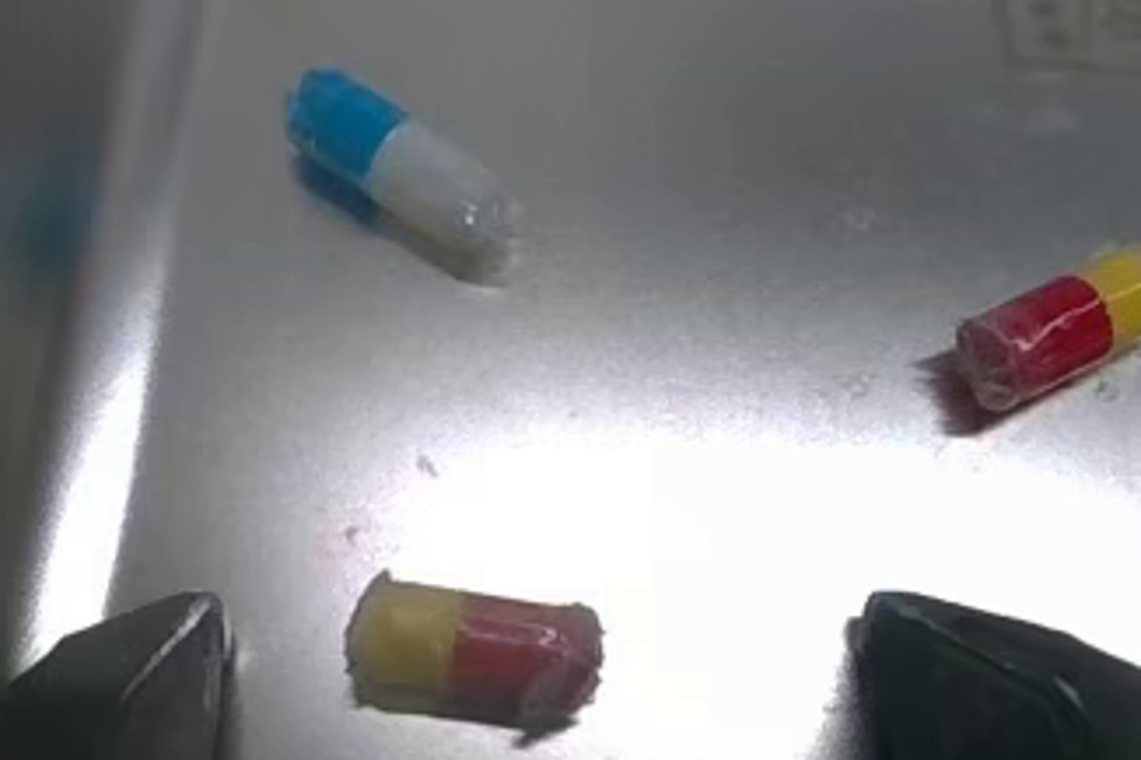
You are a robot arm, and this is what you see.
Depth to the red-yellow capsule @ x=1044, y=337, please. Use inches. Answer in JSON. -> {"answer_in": 4.2}
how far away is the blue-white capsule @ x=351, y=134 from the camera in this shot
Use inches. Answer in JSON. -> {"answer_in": 4.5}
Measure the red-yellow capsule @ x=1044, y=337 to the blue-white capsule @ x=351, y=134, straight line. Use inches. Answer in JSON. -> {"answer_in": 2.3}
